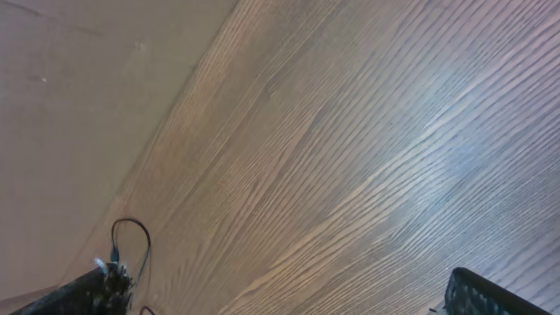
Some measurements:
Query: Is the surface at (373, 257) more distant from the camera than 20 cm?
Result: Yes
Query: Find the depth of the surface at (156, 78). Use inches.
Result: 23.4 in
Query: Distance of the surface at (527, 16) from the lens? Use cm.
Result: 33.4 cm
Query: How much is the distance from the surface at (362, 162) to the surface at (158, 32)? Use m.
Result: 0.386 m
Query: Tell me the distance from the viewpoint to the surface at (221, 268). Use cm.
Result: 58.1 cm
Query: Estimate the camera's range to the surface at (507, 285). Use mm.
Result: 338 mm
